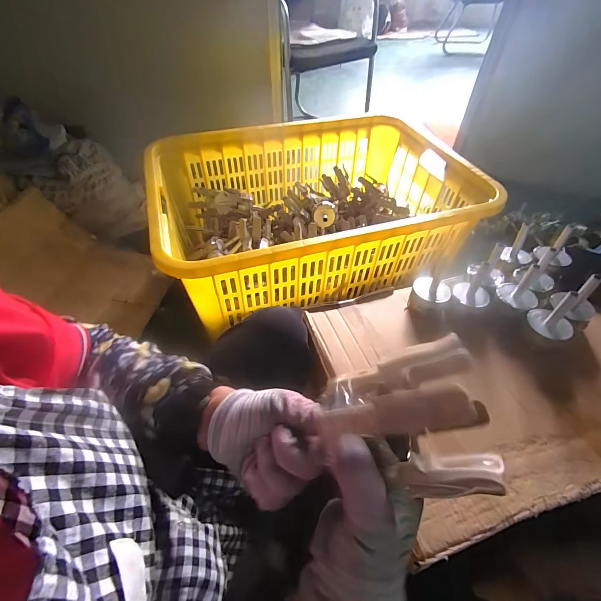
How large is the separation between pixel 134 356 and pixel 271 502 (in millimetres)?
200

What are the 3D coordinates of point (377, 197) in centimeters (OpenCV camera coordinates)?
(25.5, -34.1, 108.2)

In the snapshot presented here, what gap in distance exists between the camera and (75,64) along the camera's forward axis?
52.54 inches

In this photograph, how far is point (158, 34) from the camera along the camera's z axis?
1291mm

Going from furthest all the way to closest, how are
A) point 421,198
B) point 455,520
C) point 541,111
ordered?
point 541,111 → point 421,198 → point 455,520

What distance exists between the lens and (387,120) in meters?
1.063

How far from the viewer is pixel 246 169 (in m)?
1.026

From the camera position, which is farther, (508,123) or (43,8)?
(508,123)

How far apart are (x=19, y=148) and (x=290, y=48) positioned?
1046 mm

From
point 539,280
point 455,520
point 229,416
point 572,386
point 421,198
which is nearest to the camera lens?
point 229,416

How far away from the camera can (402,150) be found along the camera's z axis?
1.051m

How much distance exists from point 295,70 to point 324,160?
20.28 inches

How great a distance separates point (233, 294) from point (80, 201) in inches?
30.57

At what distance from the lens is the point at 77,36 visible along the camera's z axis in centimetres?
124.5

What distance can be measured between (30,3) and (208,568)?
5.767 feet

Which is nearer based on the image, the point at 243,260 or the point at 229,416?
the point at 229,416

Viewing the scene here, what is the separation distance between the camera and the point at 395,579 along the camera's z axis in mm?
196

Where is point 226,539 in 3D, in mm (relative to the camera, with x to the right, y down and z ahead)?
(-90, 291, 396)

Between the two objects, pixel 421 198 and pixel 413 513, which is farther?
pixel 421 198

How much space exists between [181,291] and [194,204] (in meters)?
0.290

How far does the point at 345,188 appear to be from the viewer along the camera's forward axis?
1.109 meters

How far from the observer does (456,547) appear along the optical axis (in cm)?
33.8

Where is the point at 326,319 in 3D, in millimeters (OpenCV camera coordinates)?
(45, 33, 562)
